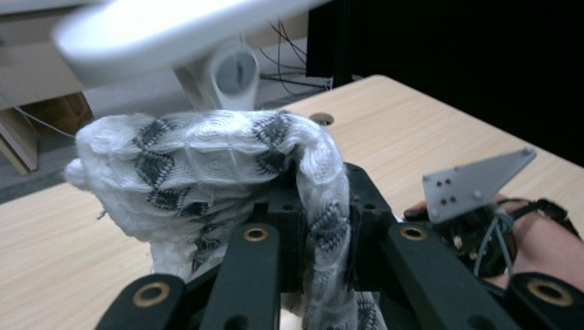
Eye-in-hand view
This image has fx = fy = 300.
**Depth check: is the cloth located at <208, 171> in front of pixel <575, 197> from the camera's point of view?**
yes

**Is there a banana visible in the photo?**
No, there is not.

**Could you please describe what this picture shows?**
A black gripper holds a bunched white and dark grey patterned cloth above a light wooden table, with a person's arm and a metal plate visible at the right.

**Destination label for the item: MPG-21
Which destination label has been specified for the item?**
MPG-21

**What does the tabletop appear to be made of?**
Light-coloured wood or wood laminate.

